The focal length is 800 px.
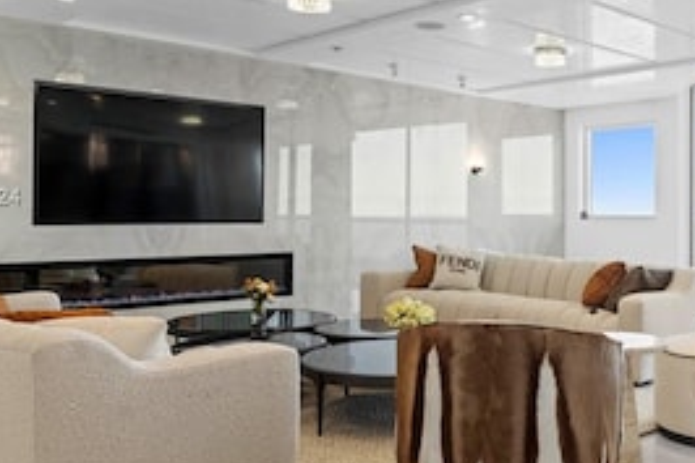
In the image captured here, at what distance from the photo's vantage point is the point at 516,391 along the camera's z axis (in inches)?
104

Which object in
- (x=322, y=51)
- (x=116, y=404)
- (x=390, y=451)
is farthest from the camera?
(x=322, y=51)

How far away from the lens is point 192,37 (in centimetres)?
741

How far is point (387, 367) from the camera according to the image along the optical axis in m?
4.22

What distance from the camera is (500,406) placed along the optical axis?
264 cm

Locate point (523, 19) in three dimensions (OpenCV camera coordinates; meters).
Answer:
(1.35, -1.62, 5.93)

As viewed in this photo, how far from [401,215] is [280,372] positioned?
580 centimetres

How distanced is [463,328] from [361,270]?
20.3 feet

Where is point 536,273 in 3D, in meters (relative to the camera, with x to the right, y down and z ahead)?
(1.72, 0.38, 7.09)

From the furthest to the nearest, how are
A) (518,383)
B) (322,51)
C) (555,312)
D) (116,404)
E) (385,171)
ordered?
(385,171) > (322,51) > (555,312) > (116,404) > (518,383)

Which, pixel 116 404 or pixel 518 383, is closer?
pixel 518 383

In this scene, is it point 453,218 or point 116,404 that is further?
point 453,218

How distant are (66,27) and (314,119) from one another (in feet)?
7.86

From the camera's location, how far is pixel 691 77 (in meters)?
8.09

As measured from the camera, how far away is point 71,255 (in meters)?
7.10

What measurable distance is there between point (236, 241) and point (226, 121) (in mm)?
1127

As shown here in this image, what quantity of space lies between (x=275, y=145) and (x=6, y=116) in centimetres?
231

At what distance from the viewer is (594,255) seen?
10246 millimetres

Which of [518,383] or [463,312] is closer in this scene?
[518,383]

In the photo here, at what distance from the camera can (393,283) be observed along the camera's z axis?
765 cm

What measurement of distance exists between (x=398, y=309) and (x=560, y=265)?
2.90m

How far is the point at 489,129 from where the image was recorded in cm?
1006

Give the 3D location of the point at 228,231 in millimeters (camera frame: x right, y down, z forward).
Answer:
(-1031, -10, 7897)
